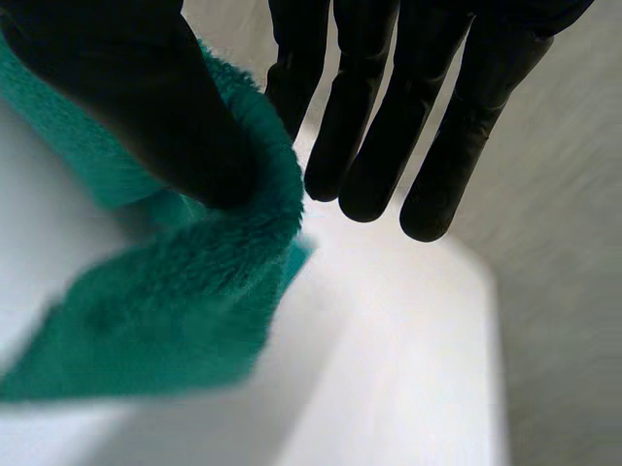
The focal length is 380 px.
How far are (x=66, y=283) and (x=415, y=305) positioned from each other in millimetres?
325

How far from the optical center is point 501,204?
0.657 meters

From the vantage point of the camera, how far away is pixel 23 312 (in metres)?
0.213

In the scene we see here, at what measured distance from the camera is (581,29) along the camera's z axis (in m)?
0.528

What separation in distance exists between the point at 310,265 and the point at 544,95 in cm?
47.2

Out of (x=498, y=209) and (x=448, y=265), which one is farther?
(x=498, y=209)

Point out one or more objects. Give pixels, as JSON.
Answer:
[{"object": "towel", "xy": [186, 321]}]

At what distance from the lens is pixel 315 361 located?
0.292 meters

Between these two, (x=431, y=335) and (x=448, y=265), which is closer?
(x=431, y=335)

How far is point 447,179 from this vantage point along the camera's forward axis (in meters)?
0.116

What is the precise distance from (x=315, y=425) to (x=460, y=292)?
0.311 m

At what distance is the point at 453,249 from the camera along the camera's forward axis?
590mm

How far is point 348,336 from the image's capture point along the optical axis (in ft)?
1.078

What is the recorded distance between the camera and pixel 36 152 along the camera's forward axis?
0.298 meters

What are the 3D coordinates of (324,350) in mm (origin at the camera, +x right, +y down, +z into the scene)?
(13, 96, 304)

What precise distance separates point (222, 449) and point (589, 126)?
649mm

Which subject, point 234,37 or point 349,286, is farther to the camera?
point 234,37

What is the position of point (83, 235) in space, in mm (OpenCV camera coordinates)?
(-159, 4, 269)
